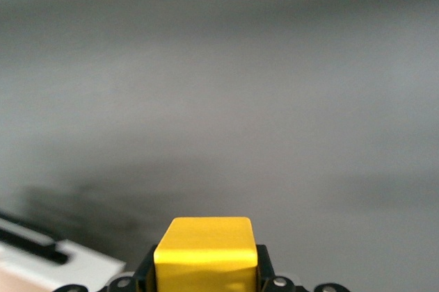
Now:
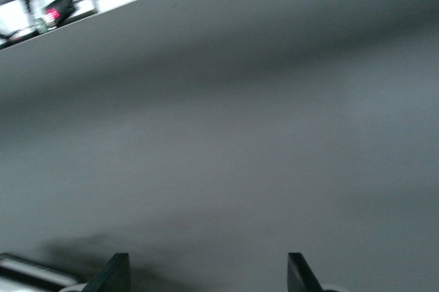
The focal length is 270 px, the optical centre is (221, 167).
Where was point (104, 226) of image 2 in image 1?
[87, 178]
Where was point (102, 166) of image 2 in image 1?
[87, 109]
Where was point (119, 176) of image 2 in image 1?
[107, 123]
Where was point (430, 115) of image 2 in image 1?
out of view
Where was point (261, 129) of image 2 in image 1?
[283, 86]
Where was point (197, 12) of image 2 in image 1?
out of view
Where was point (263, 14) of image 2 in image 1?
out of view
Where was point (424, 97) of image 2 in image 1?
out of view
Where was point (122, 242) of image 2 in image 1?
[106, 199]
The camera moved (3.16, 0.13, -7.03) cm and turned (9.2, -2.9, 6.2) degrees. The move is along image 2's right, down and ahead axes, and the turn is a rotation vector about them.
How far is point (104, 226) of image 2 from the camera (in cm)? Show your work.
Same point in image 1: (87, 178)
Lens distortion: small
With the camera's turn undone = (87, 178) rotated by (-9.2, 2.9, -6.2) degrees = (105, 235)
Disparity in y = 235 - 226 = 9 px, too small to triangulate
Estimated depth ~ 55.6 cm
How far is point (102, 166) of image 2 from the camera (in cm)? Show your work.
Same point in image 1: (87, 109)
Lens distortion: small
With the camera's turn undone = (87, 109) rotated by (-9.2, 2.9, -6.2) degrees = (103, 167)
Disparity in x = 103 - 102 = 1 px, too small to triangulate
Estimated depth ~ 54.1 cm
